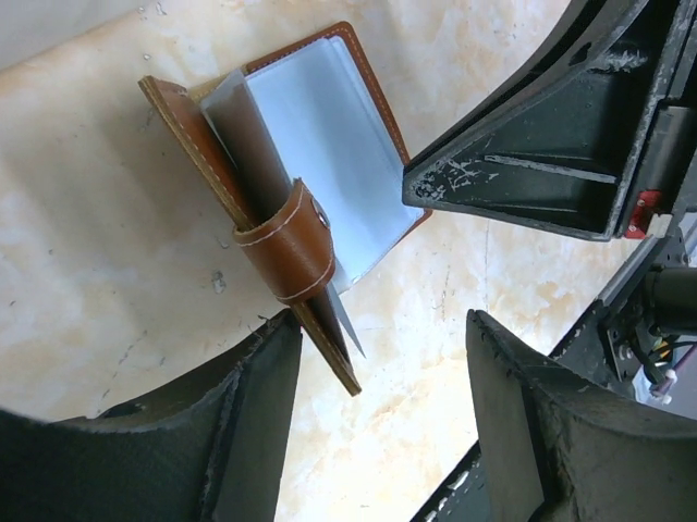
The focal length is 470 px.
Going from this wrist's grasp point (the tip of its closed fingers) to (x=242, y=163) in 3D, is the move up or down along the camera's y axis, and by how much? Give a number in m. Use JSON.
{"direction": "up", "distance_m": 0.047}

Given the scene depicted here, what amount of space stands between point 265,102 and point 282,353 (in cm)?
10.5

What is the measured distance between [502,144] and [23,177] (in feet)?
0.519

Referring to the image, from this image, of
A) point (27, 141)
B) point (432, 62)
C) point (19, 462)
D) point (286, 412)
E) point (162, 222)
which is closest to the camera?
point (19, 462)

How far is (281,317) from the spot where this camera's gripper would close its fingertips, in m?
0.032

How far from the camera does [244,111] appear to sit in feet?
0.431

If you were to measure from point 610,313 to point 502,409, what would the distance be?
0.334m

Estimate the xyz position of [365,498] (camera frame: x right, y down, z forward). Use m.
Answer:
(0.009, 0.117, 0.230)

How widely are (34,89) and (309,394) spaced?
0.496 feet

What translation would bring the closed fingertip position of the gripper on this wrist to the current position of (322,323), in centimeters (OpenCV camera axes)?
(-1.8, -0.1, -1.3)

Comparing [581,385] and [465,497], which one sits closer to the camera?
[581,385]

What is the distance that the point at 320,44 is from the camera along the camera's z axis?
7.84 inches

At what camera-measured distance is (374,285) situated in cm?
23.5

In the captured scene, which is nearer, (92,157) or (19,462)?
(19,462)

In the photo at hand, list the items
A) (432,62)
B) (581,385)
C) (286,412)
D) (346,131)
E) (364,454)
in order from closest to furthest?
(581,385) → (286,412) → (346,131) → (364,454) → (432,62)

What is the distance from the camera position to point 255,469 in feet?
0.324

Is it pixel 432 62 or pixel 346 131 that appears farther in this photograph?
pixel 432 62

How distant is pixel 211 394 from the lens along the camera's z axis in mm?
84

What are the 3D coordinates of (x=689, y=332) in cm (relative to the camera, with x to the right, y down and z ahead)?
(30.2, 6.3, 39.2)

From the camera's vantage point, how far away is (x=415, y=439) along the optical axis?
0.251 metres

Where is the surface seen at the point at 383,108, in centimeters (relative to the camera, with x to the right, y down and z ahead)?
(1.8, -7.6, 23.3)

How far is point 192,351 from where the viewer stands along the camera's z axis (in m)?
0.181

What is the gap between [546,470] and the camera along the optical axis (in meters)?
0.075

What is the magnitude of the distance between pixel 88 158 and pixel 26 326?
0.187ft

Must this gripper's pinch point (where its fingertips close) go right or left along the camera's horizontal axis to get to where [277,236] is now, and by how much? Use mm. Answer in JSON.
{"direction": "left", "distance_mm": 28}

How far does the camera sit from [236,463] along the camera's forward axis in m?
0.087

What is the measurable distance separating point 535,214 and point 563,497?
0.128m
